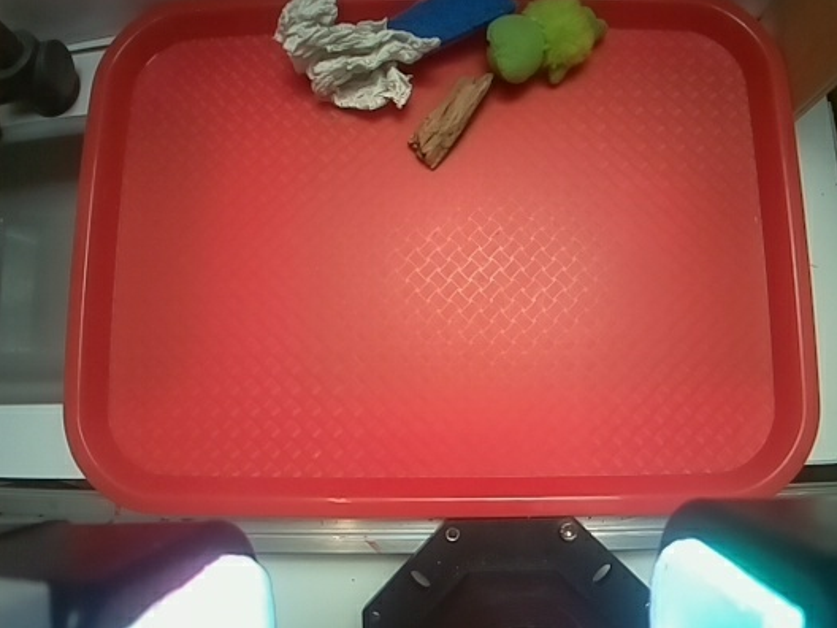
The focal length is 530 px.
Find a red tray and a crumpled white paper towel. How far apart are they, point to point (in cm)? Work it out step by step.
Red tray: at (438, 321), depth ≈ 29.2 cm
Crumpled white paper towel: at (344, 48), depth ≈ 28.4 cm
Offset in the image plane ≈ 16.1 cm
Depth offset = 29.2 - 28.4 = 0.8 cm
Straight-line distance = sqrt(offset in the image plane^2 + depth offset^2) = sqrt(16.1^2 + 0.8^2) = 16.1 cm
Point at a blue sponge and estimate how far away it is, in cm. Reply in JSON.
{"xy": [454, 3], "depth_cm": 28.7}
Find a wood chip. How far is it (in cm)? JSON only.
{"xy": [450, 119], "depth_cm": 28.9}
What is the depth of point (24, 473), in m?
0.30
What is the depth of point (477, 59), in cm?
30.5
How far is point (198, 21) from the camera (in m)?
0.30
